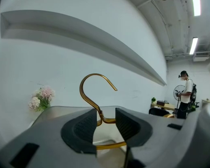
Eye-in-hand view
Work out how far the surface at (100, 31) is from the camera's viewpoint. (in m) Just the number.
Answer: 0.338
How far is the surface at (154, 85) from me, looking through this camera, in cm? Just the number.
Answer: 147.4
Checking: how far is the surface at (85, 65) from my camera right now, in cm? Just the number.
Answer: 45.0
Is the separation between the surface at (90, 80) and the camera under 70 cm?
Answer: Yes
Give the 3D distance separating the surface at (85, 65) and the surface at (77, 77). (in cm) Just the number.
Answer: 10.9
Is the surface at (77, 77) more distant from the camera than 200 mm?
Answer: Yes
